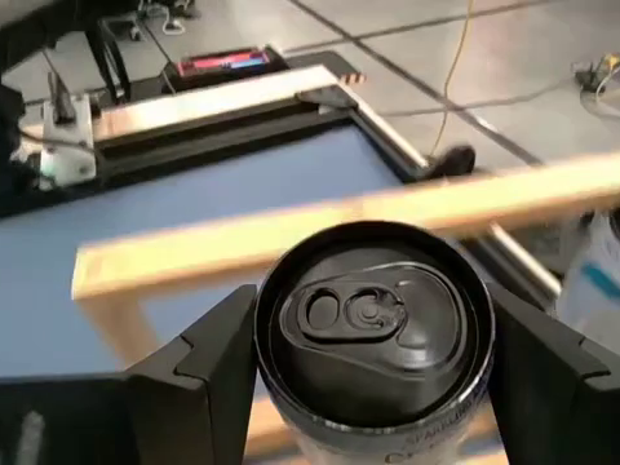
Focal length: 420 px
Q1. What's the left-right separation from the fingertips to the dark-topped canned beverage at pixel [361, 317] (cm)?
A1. 0.3 to the left

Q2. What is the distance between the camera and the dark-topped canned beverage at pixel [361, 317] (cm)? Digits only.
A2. 8.8

